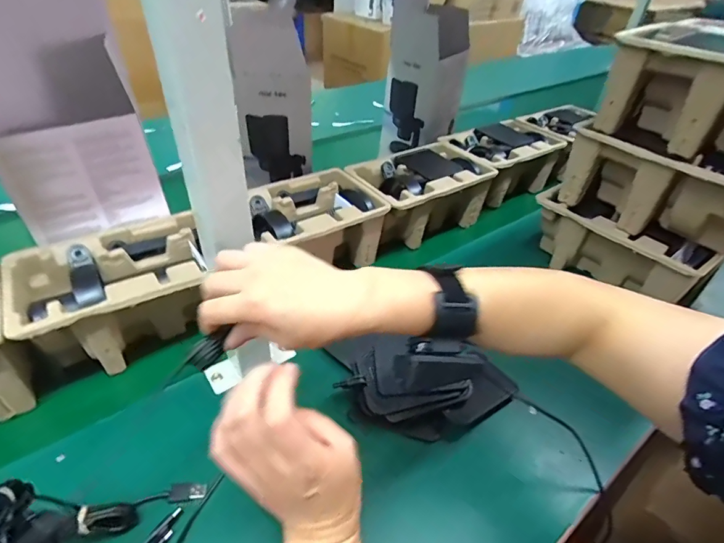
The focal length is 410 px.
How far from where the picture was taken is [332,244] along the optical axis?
62.7cm

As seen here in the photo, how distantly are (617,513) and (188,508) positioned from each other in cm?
50.9

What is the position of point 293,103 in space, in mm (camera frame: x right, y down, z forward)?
(-106, -260, 642)

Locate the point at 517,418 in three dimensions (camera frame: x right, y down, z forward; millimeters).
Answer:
(163, 155, 435)

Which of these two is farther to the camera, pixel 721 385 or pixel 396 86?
pixel 396 86

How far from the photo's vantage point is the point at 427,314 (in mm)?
301

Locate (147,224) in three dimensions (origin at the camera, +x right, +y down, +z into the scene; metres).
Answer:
(-0.279, -0.061, 0.535)

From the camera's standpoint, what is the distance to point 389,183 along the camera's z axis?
70.1 cm

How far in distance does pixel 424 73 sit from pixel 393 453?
708mm

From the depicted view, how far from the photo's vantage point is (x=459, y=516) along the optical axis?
1.355ft

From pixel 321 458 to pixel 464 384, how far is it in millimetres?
217

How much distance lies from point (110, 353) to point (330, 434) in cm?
29.4

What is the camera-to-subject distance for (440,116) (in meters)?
0.89

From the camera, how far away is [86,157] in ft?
1.54

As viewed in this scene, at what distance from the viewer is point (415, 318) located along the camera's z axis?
30.2cm

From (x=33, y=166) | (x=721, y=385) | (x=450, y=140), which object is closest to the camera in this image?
(x=721, y=385)

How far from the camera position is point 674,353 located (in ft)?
0.94

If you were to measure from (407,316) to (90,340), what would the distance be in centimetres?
34.3

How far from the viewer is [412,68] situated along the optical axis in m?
0.83

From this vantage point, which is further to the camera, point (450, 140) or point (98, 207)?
point (450, 140)

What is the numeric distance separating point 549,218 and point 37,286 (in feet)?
2.23

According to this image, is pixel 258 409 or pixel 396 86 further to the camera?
pixel 396 86

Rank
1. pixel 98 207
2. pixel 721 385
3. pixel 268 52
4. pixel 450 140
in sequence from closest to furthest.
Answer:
pixel 721 385
pixel 98 207
pixel 268 52
pixel 450 140
